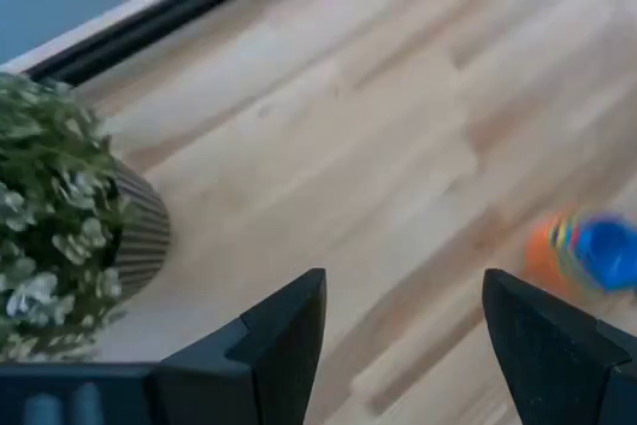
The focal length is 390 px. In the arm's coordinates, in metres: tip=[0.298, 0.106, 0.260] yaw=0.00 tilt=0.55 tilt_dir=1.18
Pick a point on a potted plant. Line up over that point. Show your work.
Potted plant: at (47, 205)
Where the gripper would land: (322, 283)
Offset right in the picture ≈ -0.135 m
Offset up in the picture ≈ 0.035 m
Picture right, in the arm's axes = (cos(yaw), sin(yaw)) = (cos(0.00), sin(0.00)) = (1.000, 0.000)
Picture up, in the arm's axes = (-sin(yaw), cos(yaw)) = (0.000, 1.000)
Move = offset right × picture right + offset up × picture up = -0.135 × (1.000, 0.000) + 0.035 × (0.000, 1.000) = (-0.135, 0.035) m
Target = tip + move = (0.298, 0.106) + (-0.135, 0.035) = (0.163, 0.141) m
Length of the move = √((-0.135)² + 0.035²) = 0.139 m
Lined up before moving (within 0.02 m)? 0.139 ≥ 0.02, so no
